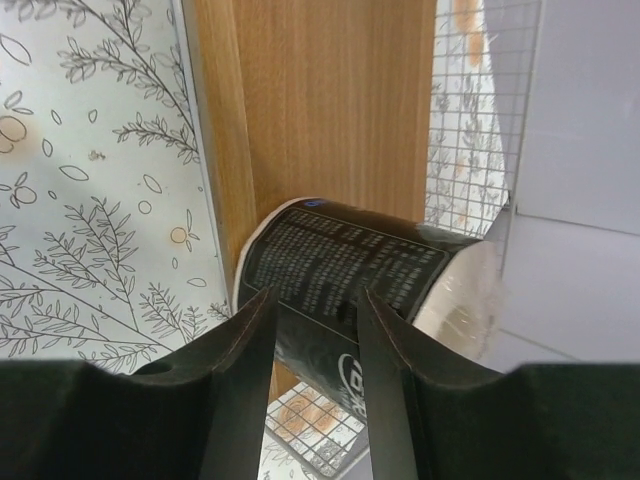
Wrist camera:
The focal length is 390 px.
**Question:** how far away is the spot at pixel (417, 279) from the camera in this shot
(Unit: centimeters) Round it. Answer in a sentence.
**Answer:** The distance between the lens and the spot at pixel (417, 279) is 14 cm.

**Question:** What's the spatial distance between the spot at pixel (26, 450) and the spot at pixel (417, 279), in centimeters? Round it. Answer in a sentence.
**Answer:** In the real scene, the spot at pixel (26, 450) and the spot at pixel (417, 279) are separated by 12 cm, point to point.

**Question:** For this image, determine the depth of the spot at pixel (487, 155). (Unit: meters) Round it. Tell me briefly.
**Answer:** The depth of the spot at pixel (487, 155) is 0.42 m.

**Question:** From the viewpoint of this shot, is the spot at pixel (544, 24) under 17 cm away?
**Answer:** nope

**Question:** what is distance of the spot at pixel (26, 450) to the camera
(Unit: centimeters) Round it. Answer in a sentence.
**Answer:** The camera sees the spot at pixel (26, 450) at a depth of 3 cm.

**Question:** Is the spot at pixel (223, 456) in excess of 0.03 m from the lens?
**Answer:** yep

